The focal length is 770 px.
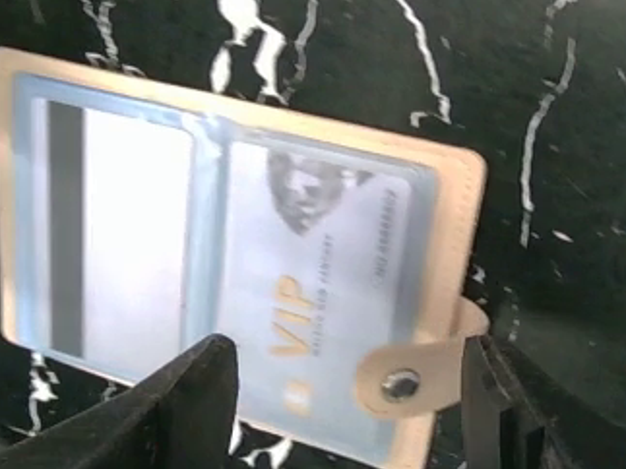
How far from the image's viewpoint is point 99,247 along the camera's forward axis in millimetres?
245

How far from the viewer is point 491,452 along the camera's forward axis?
11.2 centimetres

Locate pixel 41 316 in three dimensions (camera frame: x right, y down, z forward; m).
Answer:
(-0.090, 0.028, 0.264)

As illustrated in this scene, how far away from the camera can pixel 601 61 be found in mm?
180

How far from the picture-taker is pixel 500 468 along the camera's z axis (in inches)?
4.11

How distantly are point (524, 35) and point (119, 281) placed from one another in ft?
0.47

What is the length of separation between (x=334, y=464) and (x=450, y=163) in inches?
4.28

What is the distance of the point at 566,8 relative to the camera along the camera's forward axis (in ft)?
0.59

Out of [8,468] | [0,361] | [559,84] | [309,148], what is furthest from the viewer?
[0,361]

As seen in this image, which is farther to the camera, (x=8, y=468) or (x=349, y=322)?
(x=349, y=322)

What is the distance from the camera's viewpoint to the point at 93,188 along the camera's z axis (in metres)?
0.24

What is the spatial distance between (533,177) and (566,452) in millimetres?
123

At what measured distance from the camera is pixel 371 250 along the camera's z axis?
20.7 cm

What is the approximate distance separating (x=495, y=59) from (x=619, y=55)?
0.099 feet

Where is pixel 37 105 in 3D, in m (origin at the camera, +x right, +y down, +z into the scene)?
(-0.082, -0.038, 0.239)

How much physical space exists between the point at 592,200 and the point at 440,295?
0.155ft

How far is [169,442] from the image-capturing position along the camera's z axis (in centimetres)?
9.9

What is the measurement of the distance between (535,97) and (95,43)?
0.13 meters

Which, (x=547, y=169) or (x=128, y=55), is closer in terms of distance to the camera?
(x=547, y=169)

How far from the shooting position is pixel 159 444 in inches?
3.76

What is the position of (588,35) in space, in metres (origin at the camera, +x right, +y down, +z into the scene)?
(0.067, -0.048, 0.180)

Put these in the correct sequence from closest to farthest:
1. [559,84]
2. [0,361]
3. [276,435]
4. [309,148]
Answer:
[559,84], [309,148], [276,435], [0,361]

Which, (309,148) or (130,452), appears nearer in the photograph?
(130,452)
